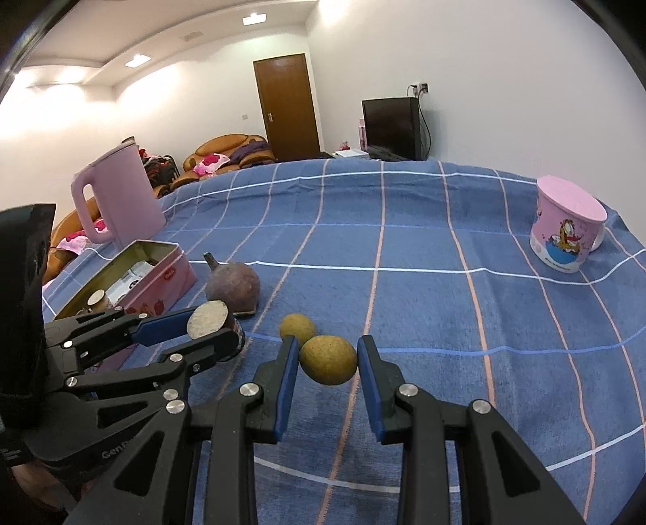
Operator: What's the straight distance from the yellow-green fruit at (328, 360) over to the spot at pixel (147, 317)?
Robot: about 12.6 centimeters
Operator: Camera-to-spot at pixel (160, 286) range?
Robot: about 21.7 centimeters
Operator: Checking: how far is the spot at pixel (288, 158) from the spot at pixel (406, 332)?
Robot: about 443.0 centimeters
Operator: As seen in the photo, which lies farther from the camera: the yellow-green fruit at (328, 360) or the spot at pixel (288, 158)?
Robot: the spot at pixel (288, 158)
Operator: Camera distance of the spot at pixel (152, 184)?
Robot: about 297.3 centimeters
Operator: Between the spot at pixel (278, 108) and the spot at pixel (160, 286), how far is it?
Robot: about 433.9 centimeters
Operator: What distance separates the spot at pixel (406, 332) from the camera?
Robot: about 17.1 centimeters
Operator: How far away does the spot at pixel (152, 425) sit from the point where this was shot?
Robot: about 5.1 centimeters
